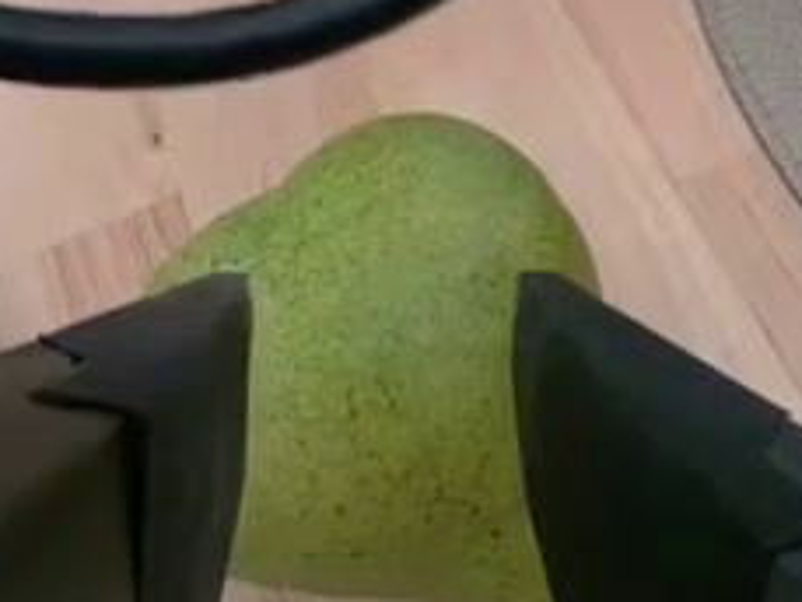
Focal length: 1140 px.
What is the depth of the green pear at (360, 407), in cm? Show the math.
Physical size ≈ 6.7 cm
Edge pixels: (340, 591), (392, 118)
Apparent size = √((392 − 340)² + (591 − 118)²) = 476 px
Distance = focal length × physical size ÷ apparent size = 1140 × 6.7 ÷ 476 = 16.0 cm
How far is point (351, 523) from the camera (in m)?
0.151
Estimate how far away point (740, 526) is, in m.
0.067
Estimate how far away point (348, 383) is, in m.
0.150
